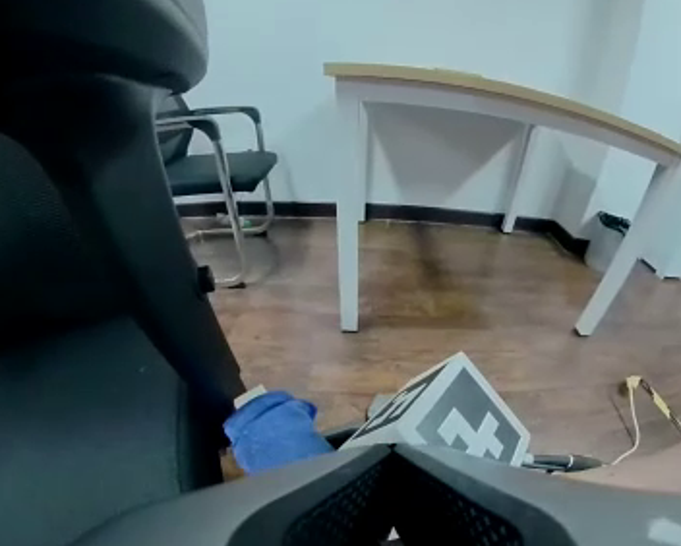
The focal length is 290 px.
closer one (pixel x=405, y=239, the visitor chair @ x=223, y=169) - the visitor chair @ x=223, y=169
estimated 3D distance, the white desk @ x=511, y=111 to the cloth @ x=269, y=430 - 71 cm
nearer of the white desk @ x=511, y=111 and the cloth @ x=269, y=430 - the cloth
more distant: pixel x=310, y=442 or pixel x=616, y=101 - pixel x=616, y=101
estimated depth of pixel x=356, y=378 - 79 cm
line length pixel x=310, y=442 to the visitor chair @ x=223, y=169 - 90 cm
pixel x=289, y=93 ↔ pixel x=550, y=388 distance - 168 cm
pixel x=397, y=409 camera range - 12 cm
